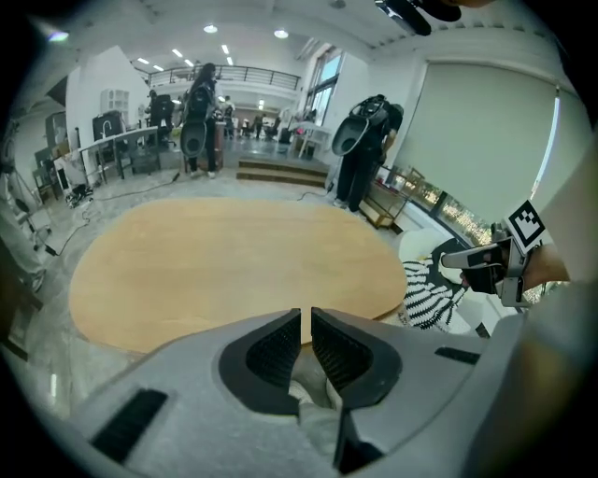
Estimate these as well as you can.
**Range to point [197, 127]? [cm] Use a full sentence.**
Point [197, 127] is at a depth of 117.0 cm.

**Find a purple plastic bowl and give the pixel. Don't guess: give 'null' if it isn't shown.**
null

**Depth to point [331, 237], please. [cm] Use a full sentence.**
Point [331, 237] has a depth from the camera of 42.8 cm.

